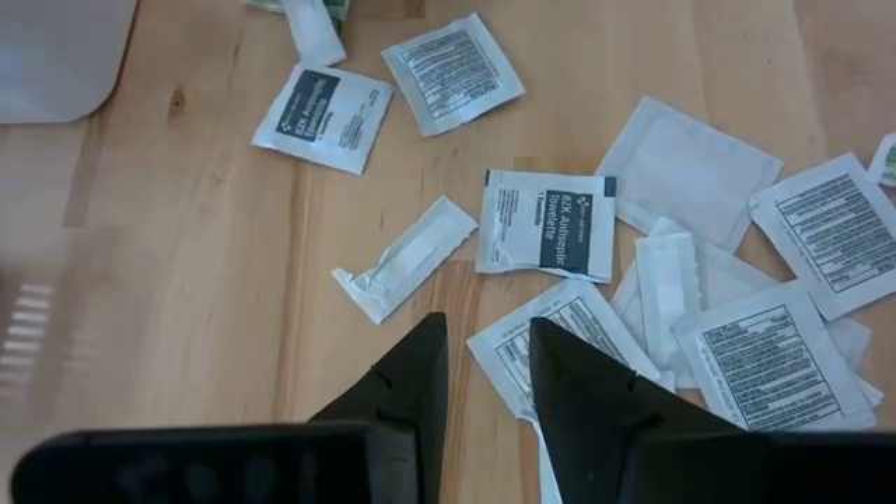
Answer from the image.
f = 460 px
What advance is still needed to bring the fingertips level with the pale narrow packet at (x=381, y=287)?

0.081 meters

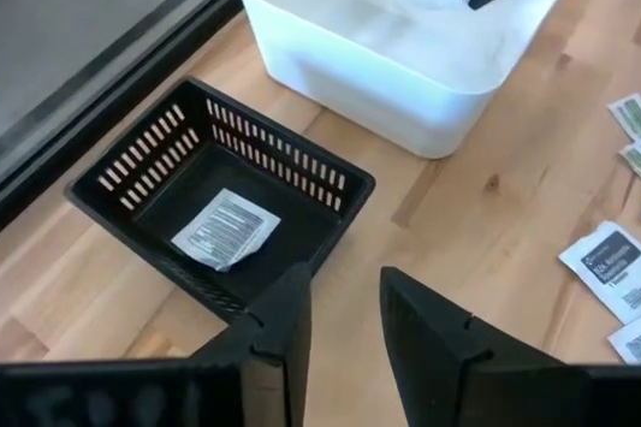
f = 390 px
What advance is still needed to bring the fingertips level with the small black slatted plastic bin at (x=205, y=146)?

0.201 meters

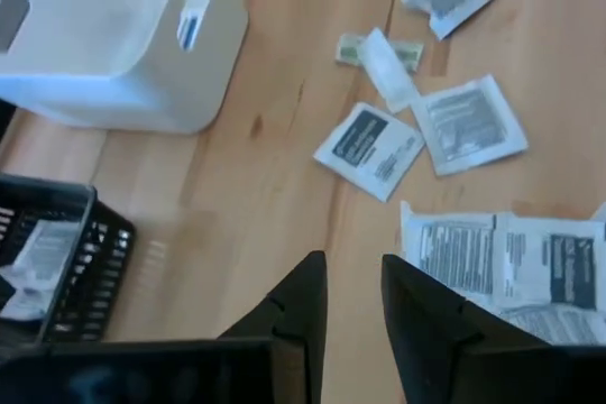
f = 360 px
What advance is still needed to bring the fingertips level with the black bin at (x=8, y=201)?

0.176 meters

